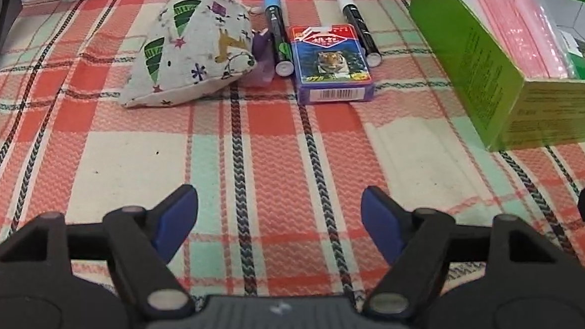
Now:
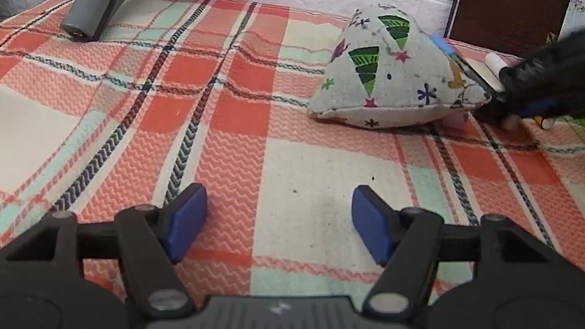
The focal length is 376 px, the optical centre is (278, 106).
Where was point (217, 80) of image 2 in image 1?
[61, 91]
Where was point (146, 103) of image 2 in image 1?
[22, 119]
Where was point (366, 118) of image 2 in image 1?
[160, 100]
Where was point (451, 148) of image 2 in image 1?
[246, 109]
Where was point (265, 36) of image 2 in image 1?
[111, 33]
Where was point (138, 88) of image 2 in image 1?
[17, 108]
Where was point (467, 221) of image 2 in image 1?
[233, 178]
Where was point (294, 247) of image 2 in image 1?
[89, 213]
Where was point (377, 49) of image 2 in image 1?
[162, 40]
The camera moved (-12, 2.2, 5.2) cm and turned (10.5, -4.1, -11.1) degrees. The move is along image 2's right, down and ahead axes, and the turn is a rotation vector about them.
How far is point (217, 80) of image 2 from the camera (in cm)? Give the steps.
In image 1: (61, 91)
Lens distortion: too large to triangulate
Depth ≈ 23.4 cm
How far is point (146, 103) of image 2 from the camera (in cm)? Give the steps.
In image 1: (22, 119)
Lens distortion: too large to triangulate
Depth ≈ 22.0 cm
